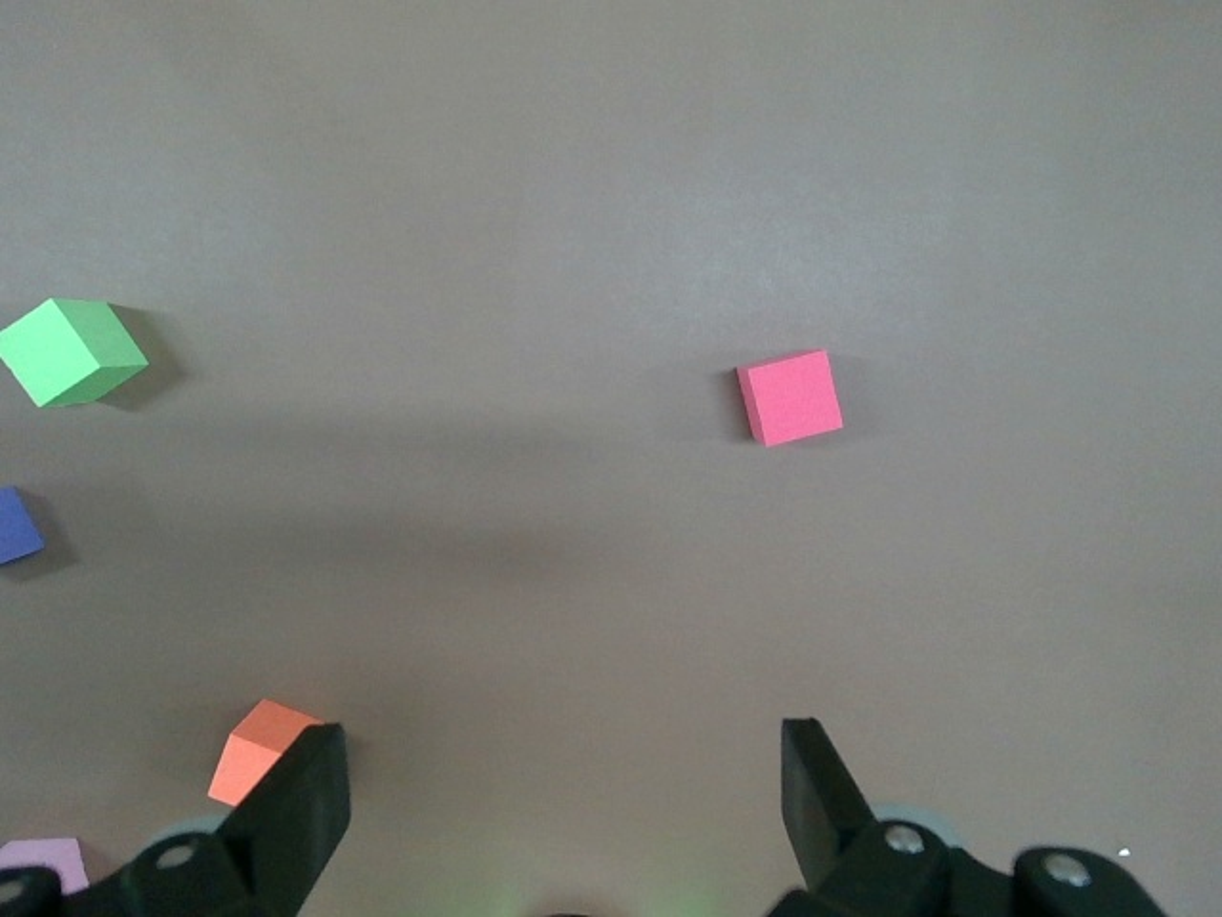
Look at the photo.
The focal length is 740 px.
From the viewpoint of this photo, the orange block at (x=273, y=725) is six hundred thirty-six millimetres away.
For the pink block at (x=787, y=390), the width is sixty-five millimetres.
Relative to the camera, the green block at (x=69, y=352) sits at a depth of five hundred forty-one millimetres.
